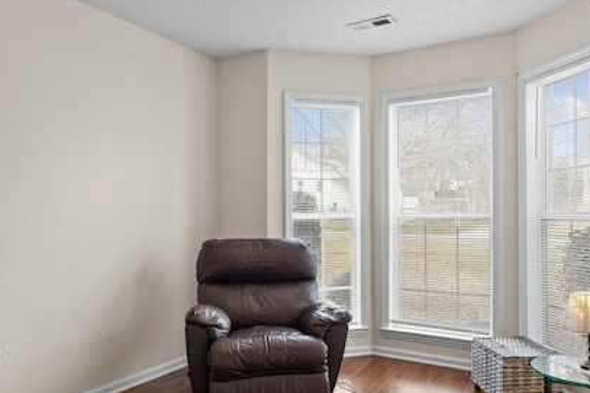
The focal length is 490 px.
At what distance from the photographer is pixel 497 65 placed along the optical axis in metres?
3.72

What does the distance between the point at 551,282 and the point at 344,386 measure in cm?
158

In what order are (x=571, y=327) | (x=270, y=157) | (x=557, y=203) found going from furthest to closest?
(x=270, y=157), (x=557, y=203), (x=571, y=327)

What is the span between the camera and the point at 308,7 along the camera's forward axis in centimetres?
328

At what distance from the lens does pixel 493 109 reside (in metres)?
3.71

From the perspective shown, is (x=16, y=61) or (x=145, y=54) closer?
(x=16, y=61)

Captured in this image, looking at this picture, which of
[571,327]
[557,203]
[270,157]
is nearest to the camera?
[571,327]

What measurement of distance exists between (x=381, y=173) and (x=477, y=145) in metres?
0.77

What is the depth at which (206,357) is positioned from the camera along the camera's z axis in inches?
108

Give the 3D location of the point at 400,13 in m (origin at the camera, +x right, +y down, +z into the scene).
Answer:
(0.71, -1.20, 3.37)

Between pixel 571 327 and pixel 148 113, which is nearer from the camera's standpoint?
pixel 571 327

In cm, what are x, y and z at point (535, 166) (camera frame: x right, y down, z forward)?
(168, -21, 346)

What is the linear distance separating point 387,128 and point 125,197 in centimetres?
215

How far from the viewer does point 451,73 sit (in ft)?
12.8

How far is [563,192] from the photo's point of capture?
3.21m

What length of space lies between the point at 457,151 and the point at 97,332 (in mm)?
2950

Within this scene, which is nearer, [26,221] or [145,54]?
[26,221]

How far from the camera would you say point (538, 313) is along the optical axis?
11.0ft

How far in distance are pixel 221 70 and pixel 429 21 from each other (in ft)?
5.88

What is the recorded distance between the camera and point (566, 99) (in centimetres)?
323

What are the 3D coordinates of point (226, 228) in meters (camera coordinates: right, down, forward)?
(-0.58, 0.28, 4.23)

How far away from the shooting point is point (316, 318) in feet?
9.57

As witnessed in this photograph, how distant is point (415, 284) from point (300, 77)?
1.96 metres
